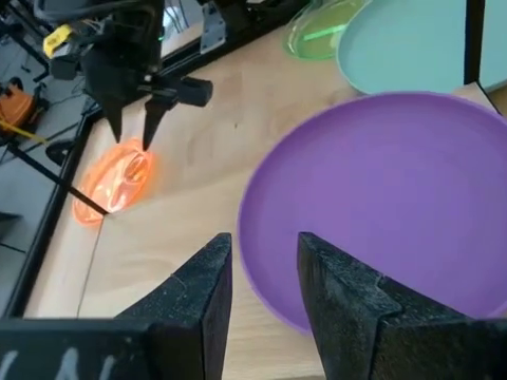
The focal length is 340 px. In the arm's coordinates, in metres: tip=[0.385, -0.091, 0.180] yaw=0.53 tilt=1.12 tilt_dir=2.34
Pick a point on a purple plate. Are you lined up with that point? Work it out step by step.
Purple plate: pixel (406, 174)
Where the gripper would land, going straight down: (359, 362)
Offset right in the picture ≈ 0.065 m
Offset up in the picture ≈ 0.119 m
Picture right, in the arm's axes = (cos(yaw), sin(yaw)) = (cos(0.53), sin(0.53)) = (0.863, 0.506)
Picture up, in the arm's axes = (-sin(yaw), cos(yaw)) = (-0.506, 0.863)
Move = offset right × picture right + offset up × picture up = 0.065 × (0.863, 0.506) + 0.119 × (-0.506, 0.863) = (-0.004, 0.136) m
Target = tip + move = (0.385, -0.091) + (-0.004, 0.136) = (0.381, 0.045) m
Length of the move = √((-0.004)² + 0.136²) = 0.136 m
Lined up (within 0.02 m)? 0.136 ≥ 0.02, so no
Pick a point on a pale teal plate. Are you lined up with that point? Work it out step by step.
Pale teal plate: pixel (401, 42)
Where the gripper would land, going straight down: (359, 362)
Offset right in the picture ≈ 0.121 m
Offset up in the picture ≈ 0.316 m
Picture right, in the arm's axes = (cos(yaw), sin(yaw)) = (cos(0.53), sin(0.53)) = (0.863, 0.506)
Picture up, in the arm's axes = (-sin(yaw), cos(yaw)) = (-0.506, 0.863)
Move = offset right × picture right + offset up × picture up = 0.121 × (0.863, 0.506) + 0.316 × (-0.506, 0.863) = (-0.055, 0.334) m
Target = tip + move = (0.385, -0.091) + (-0.055, 0.334) = (0.330, 0.243) m
Length of the move = √((-0.055)² + 0.334²) = 0.338 m
Lined up (within 0.02 m)? 0.338 ≥ 0.02, so no
